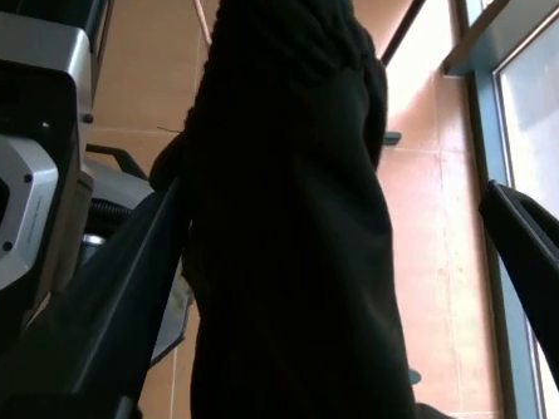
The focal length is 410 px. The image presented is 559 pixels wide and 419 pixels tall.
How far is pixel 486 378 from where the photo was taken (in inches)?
44.14

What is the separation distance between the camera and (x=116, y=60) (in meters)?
1.28

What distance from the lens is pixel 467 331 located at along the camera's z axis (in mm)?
1148

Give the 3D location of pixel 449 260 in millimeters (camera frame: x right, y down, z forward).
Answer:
(518, 156, 1198)

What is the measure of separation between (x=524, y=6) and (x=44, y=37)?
4.213ft

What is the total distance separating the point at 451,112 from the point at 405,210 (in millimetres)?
400

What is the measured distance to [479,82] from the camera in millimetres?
1349

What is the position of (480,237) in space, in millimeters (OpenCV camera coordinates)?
(635, 90, 1232)

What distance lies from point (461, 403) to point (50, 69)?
1227 mm

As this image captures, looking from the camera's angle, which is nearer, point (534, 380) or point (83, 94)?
point (83, 94)

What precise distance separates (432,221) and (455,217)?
0.255ft

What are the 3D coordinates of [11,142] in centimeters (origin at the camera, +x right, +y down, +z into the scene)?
(-24.0, -6.0, 37.7)

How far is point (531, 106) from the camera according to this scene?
126.1cm

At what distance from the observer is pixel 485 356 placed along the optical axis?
113.5cm

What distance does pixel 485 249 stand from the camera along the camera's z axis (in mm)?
1224

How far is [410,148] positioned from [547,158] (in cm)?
41.9

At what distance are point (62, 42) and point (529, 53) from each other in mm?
1385

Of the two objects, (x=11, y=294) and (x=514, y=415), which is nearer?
(x=11, y=294)

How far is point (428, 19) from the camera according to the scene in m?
1.45

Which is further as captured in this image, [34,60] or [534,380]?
[534,380]

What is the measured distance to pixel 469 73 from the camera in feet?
4.54
